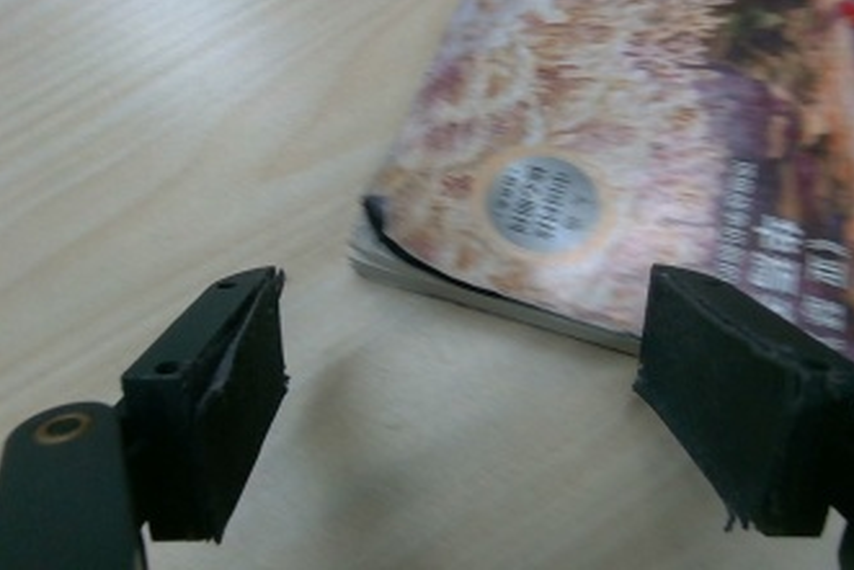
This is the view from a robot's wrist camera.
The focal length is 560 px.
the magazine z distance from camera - 126 millimeters
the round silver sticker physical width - 23 millimeters
